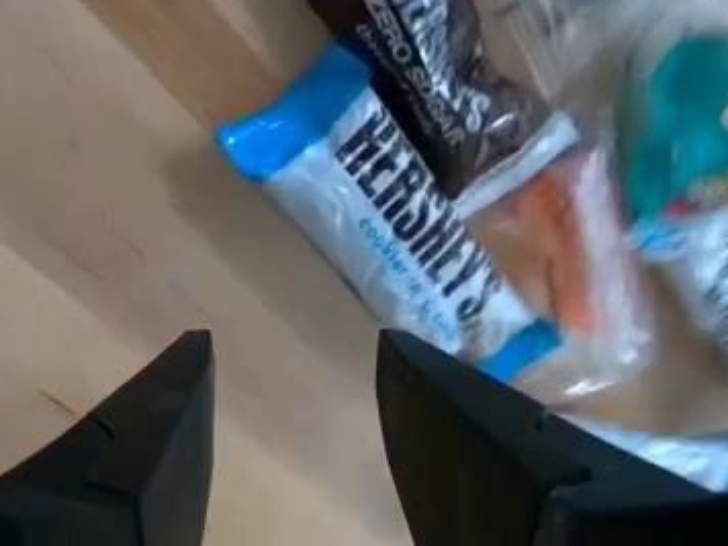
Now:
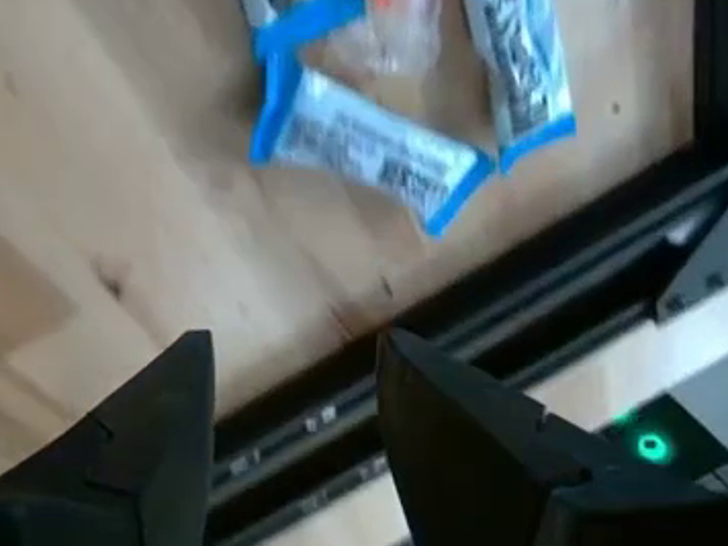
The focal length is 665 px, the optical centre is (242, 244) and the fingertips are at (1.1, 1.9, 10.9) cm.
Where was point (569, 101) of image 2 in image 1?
out of view
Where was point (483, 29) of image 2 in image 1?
[707, 315]
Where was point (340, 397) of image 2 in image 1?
out of view
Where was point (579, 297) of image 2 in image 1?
out of view
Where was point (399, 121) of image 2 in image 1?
[633, 436]
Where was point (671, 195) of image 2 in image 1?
out of view
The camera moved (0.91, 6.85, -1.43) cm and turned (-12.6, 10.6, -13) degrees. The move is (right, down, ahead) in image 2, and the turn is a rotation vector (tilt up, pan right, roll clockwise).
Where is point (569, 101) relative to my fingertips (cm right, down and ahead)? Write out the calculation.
In image 1: out of view, so can't triangulate
Estimated depth ~ 22.8 cm
Right of the camera = (x - centre x) * depth / focal length = (569 - 242) * 22.8 / 665 = 11.2 cm
Down from the camera = (y - centre y) * depth / focal length = (101 - 244) * 22.8 / 665 = -4.9 cm
From the fingertips = (right, down, depth) - fingertips = (11.2, -4.9, 22.8) - (1.1, 1.9, 10.9) = (10.1, -6.8, 11.9) cm
Would closing now pinch that exact spot? no
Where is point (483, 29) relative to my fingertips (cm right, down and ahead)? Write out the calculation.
In image 1: (707, 315)
Lens distortion: small
Without the rotation = (707, 315) rotated by (12.6, -10.6, 13) degrees = (531, 248)
Shift in y = 248 - 29 = 219 px
Pixels from centre = 248 - 244 = 4 px
Depth = (focal length * move down - pixels from centre * move ahead) / shift = (665 * 6.85 - 4 * (-1.43)) / 219 = (4555.25 - (-5.72)) / 219 = 4560.97 / 219 = 20.8 cm
Right of the camera = (x - centre x) * depth / focal length = (483 - 242) * 20.8 / 665 = 7.5 cm
Down from the camera = (y - centre y) * depth / focal length = (29 - 244) * 20.8 / 665 = -6.7 cm
From the fingertips = (right, down, depth) - fingertips = (7.5, -6.7, 20.8) - (1.1, 1.9, 10.9) = (6.4, -8.6, 9.9) cm
Would closing now pinch that exact spot? no
